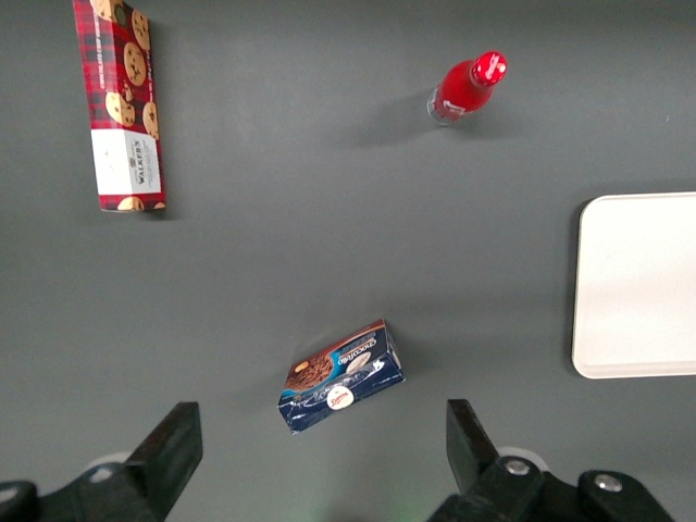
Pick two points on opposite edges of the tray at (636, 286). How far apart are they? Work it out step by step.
Actual size ≈ 26.7 cm
Edges: (633, 195), (633, 376)
Apparent size = 376 - 195 = 181 px
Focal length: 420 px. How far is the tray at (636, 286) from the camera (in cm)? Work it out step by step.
Depth = focal length · actual size / apparent size = 420 · 26.7 / 181 = 62.0 cm
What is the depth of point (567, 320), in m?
0.609
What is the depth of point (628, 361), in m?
0.619
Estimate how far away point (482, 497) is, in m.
0.090
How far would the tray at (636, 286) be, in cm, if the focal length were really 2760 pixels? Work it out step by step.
Depth = focal length · actual size / apparent size = 2760 · 26.7 / 181 = 407.1 cm
